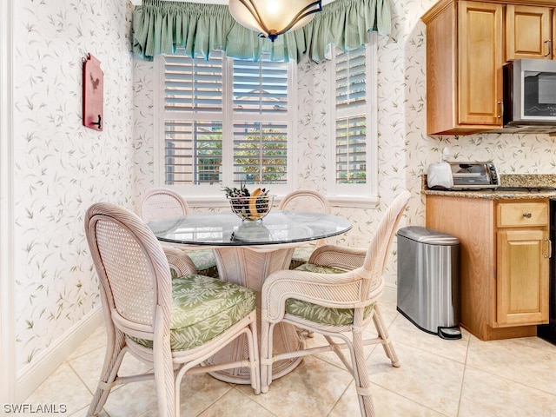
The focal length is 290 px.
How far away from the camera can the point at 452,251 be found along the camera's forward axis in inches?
78.1

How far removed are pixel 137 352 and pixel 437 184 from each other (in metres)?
2.29

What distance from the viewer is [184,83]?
9.79ft

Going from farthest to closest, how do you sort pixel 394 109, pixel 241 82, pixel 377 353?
pixel 241 82
pixel 394 109
pixel 377 353

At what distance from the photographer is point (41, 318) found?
5.06 feet

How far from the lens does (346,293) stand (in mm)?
1166

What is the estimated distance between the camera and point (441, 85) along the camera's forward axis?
7.41 feet

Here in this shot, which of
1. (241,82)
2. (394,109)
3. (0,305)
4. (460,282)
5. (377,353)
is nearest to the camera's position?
(0,305)

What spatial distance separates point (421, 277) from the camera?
206cm

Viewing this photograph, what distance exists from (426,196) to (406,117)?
2.26ft

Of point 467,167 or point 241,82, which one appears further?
point 241,82

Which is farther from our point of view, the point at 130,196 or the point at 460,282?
the point at 130,196

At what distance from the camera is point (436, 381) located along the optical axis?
149 cm

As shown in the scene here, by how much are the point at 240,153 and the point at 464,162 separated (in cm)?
204

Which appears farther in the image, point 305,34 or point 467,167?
point 305,34

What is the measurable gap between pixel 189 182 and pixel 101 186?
92 cm

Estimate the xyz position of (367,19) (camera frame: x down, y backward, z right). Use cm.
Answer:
(-162, -250, 77)

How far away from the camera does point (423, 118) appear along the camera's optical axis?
2.46 m

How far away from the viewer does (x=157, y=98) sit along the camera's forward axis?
293 cm

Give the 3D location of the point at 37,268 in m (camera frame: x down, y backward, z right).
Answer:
(0.31, -1.52, -1.25)

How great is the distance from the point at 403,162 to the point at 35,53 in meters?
2.54

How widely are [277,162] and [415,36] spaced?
164 cm

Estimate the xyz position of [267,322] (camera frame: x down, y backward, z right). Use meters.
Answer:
(0.51, -1.30, -0.05)
